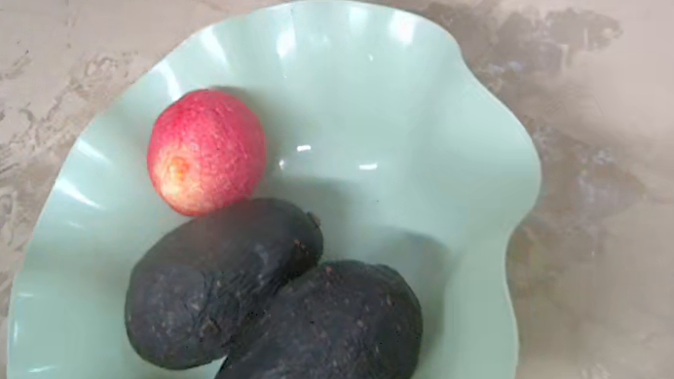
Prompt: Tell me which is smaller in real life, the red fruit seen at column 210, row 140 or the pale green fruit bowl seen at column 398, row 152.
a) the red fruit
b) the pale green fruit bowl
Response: a)

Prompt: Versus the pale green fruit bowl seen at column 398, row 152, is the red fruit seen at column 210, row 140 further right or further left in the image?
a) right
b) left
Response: b)

